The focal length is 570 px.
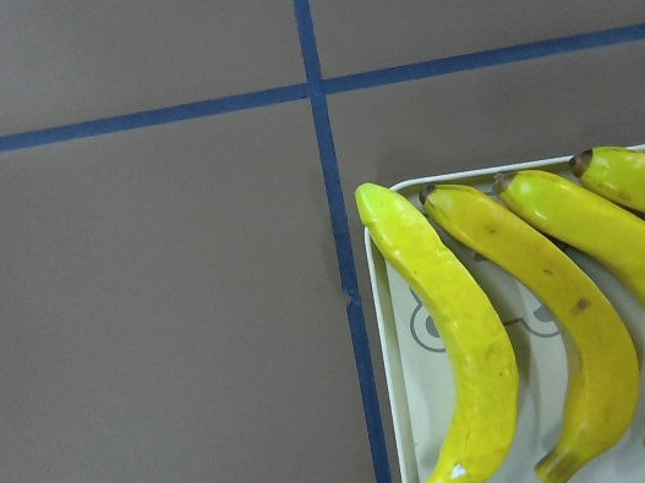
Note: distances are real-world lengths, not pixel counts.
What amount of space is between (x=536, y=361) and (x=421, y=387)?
7.4cm

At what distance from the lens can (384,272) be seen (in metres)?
0.361

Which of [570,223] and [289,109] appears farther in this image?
[289,109]

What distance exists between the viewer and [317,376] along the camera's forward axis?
0.370 meters

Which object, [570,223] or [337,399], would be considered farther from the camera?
[337,399]

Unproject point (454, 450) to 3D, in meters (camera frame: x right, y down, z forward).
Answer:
(0.078, 0.123, 0.339)

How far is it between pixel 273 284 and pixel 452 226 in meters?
0.119

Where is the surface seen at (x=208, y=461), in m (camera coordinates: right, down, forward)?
(-0.074, 0.144, 0.375)

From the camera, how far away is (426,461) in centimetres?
36.6

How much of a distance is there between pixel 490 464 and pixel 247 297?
0.176 m

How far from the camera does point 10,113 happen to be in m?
0.371

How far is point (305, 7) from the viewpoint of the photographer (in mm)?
360

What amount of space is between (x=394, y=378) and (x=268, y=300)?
0.093m

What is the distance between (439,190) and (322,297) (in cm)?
10.1

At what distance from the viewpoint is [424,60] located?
35.9cm

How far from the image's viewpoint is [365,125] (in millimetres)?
362

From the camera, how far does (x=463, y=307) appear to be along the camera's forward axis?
32.9cm

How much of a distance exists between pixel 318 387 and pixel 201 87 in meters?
0.208

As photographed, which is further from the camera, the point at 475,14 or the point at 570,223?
the point at 475,14

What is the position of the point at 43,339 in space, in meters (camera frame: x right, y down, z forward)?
(-0.184, 0.065, 0.376)

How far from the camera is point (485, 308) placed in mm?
331
